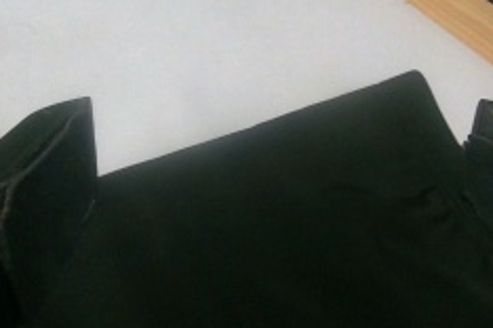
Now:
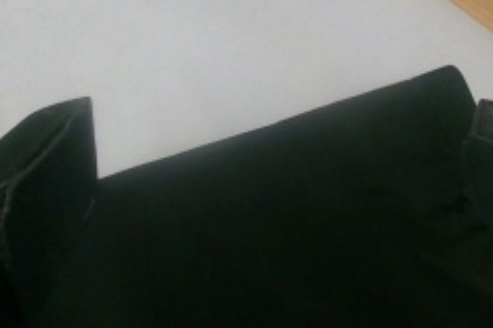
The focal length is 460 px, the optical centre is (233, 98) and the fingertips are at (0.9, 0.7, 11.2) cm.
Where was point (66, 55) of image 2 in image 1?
[58, 65]
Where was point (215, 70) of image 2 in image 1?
[201, 76]
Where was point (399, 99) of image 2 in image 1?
[370, 101]
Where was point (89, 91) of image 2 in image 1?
[86, 93]
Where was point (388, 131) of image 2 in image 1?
[360, 131]
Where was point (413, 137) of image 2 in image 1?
[382, 136]
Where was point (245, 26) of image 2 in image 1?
[227, 35]
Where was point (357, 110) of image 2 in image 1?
[334, 111]
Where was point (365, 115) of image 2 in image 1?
[341, 116]
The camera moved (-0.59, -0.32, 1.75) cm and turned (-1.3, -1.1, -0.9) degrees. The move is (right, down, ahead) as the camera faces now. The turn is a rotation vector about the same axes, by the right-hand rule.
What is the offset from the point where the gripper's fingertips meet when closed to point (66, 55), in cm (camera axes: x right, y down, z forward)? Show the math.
In image 1: (58, 65)
Lens distortion: small
Corrected for the turn = (58, 65) rotated by (1.3, 1.1, 0.9) degrees = (68, 52)
Shift in y = 52 - 55 = -3 px, too small to triangulate
Estimated depth ≈ 26.9 cm
Right of the camera = (x - centre x) * depth / focal length = (66 - 233) * 26.9 / 460 = -9.8 cm
Down from the camera = (y - centre y) * depth / focal length = (55 - 98) * 26.9 / 460 = -2.5 cm
Offset = (right, down, depth) - fingertips = (-9.8, -2.5, 26.9) - (0.9, 0.7, 11.2) = (-10.7, -3.2, 15.7) cm
Would the fingertips close on that exact spot? no
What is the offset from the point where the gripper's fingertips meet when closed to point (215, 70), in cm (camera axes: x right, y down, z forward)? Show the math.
In image 1: (201, 76)
Lens distortion: small
Corrected for the turn = (201, 76) rotated by (1.3, 1.1, 0.9) degrees = (210, 65)
Shift in x = 210 - 215 = -5 px, too small to triangulate
Estimated depth ≈ 26.9 cm
Right of the camera = (x - centre x) * depth / focal length = (215 - 233) * 26.9 / 460 = -1.1 cm
Down from the camera = (y - centre y) * depth / focal length = (70 - 98) * 26.9 / 460 = -1.6 cm
Offset = (right, down, depth) - fingertips = (-1.1, -1.6, 26.9) - (0.9, 0.7, 11.2) = (-2.0, -2.3, 15.7) cm
Would the fingertips close on that exact spot? no
